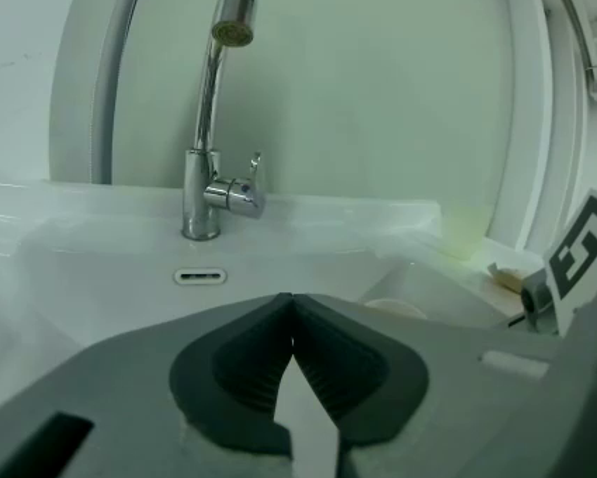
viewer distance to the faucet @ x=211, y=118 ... 19 cm.
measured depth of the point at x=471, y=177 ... 70 cm.
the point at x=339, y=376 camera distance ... 8 cm.
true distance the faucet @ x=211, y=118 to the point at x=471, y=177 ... 95 cm.
